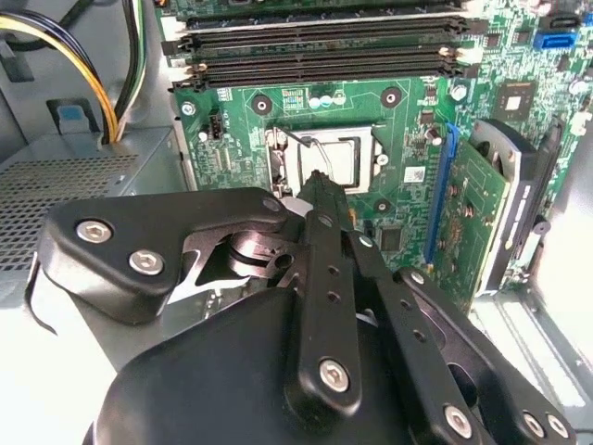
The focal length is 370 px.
### Tell me the distance between the camera and pixel x=65, y=151. No need to be exact.
8 inches

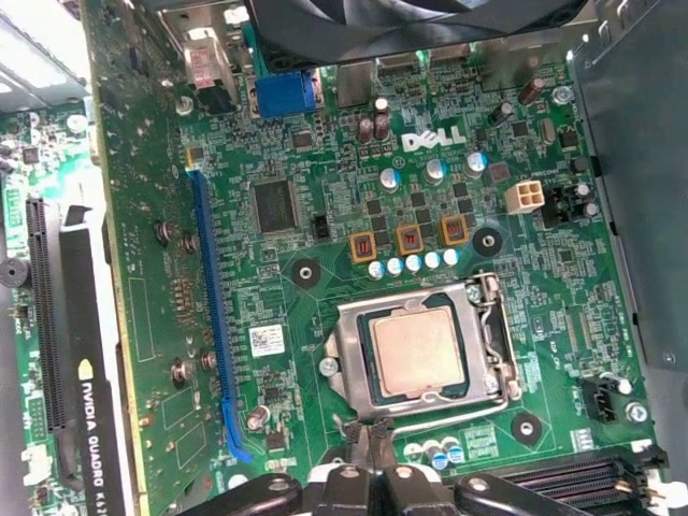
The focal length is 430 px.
### Tell me the distance between the camera and the fan @ x=409, y=28. No need to be exact.
5 inches

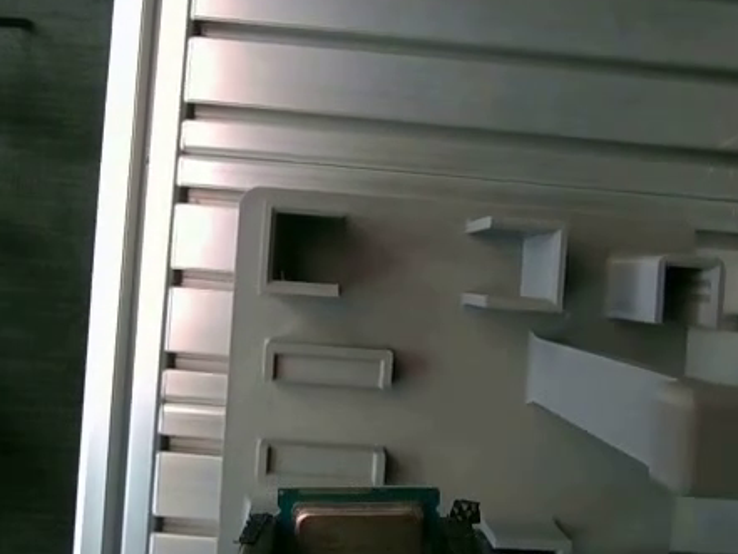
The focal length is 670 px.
### Tell me the distance between the camera and the grey parts fixture @ x=454, y=422. No need to be exact.
13 inches

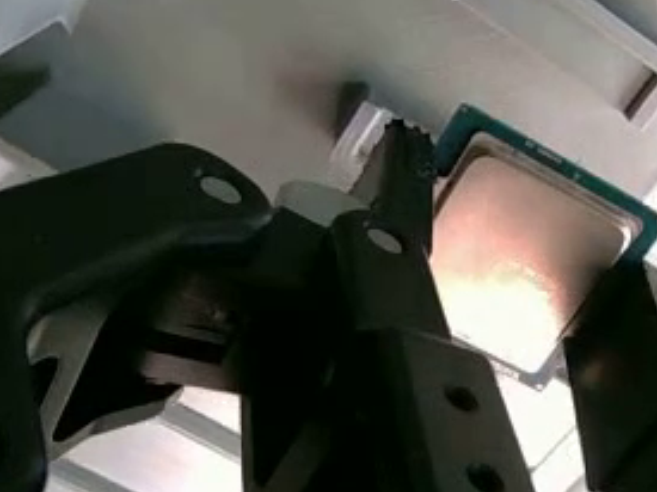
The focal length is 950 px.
### Tell me the distance between the camera and pixel x=648, y=240. No need to be exact.
6 inches

